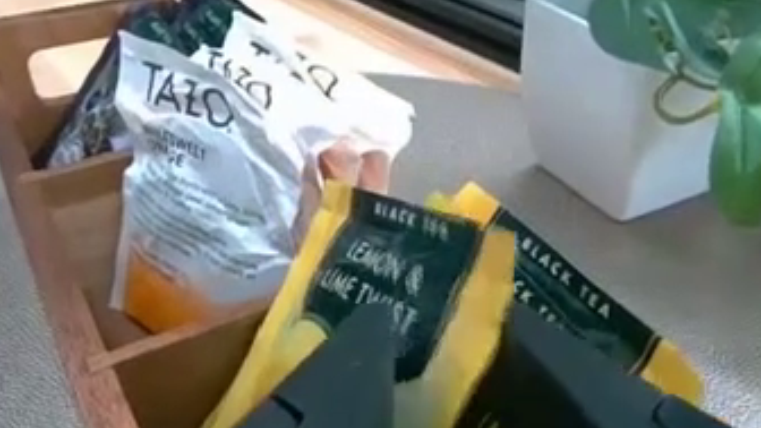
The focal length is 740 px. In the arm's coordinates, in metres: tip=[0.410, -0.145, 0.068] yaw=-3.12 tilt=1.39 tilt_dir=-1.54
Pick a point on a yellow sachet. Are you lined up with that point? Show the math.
Yellow sachet: pixel (442, 406)
Going straight down, the gripper lands at: (452, 331)
Error right in the image: about -0.002 m
Error up in the image: about -0.014 m
Image right, in the arm's axes = (cos(yaw), sin(yaw)) = (cos(-3.12), sin(-3.12)) = (-1.000, -0.022)
Image up, in the arm's axes = (-sin(yaw), cos(yaw)) = (0.022, -1.000)
Move = error right * image right + error up * image up = -0.002 * (-1.000, -0.022) + (-0.014) * (0.022, -1.000) = (0.002, 0.014) m
Goal = tip + move = (0.410, -0.145) + (0.002, 0.014) = (0.412, -0.131) m
Length of the move = sqrt(0.002^2 + 0.014^2) = 0.014 m
Lined up (within 0.02 m)? 0.014 < 0.02, so yes
